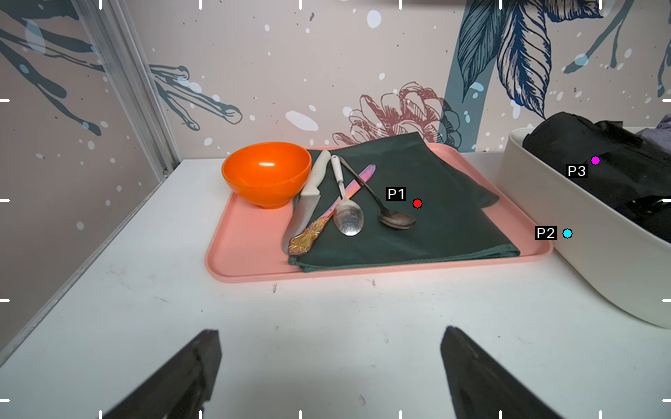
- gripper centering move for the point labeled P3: 258 mm right, 21 mm up
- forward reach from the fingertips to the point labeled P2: 144 mm
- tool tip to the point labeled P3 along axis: 161 mm
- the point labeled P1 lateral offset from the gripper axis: 118 mm right
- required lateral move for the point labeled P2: right
